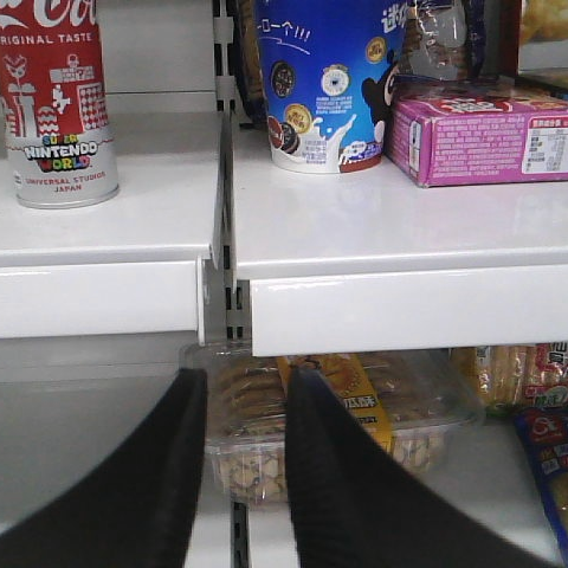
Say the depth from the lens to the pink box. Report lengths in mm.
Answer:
288 mm
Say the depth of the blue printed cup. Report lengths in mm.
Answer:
311 mm
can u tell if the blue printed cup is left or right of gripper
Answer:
Right
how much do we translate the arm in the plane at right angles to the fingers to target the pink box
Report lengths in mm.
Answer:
Right 122 mm; up 27 mm
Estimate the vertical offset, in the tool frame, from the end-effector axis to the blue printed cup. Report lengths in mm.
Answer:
Up 50 mm
